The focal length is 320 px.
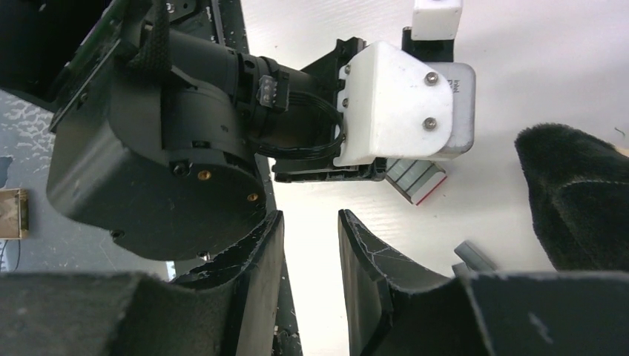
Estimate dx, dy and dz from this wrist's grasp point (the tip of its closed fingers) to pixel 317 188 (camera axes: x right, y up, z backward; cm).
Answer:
(0.7, 0.7, -18.7)

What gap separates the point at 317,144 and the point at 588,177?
0.493 ft

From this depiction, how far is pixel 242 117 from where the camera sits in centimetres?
17.4

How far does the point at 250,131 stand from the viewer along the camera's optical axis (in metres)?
0.18

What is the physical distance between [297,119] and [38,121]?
0.50 metres

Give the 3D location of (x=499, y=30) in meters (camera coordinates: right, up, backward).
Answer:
(0.160, 0.128, -0.272)

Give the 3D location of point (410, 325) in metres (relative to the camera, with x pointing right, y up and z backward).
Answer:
(0.016, -0.024, -0.052)

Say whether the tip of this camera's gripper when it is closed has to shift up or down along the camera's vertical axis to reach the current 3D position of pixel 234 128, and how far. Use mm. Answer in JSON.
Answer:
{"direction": "up", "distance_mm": 37}

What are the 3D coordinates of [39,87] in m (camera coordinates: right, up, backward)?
(-0.120, 0.040, -0.139)

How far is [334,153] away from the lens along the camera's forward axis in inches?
7.22

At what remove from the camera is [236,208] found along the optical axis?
4.78 inches

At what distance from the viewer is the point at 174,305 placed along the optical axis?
42 millimetres

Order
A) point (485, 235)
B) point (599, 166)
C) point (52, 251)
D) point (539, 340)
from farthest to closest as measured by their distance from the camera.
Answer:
point (52, 251) → point (485, 235) → point (599, 166) → point (539, 340)

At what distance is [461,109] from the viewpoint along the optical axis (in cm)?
13.7

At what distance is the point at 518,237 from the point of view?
0.28 m

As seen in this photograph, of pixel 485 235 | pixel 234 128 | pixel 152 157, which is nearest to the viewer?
pixel 152 157

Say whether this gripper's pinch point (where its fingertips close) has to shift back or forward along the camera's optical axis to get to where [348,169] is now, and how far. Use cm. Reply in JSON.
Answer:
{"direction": "forward", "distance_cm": 3.8}

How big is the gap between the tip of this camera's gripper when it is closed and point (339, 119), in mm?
59

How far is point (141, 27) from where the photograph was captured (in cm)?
11.7

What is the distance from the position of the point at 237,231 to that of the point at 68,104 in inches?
3.15

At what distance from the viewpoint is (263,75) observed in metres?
0.18

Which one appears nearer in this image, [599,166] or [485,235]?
[599,166]

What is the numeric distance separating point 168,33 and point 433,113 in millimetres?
110

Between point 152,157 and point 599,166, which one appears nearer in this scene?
point 152,157

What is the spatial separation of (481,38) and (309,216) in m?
0.23

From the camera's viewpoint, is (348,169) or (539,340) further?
(348,169)
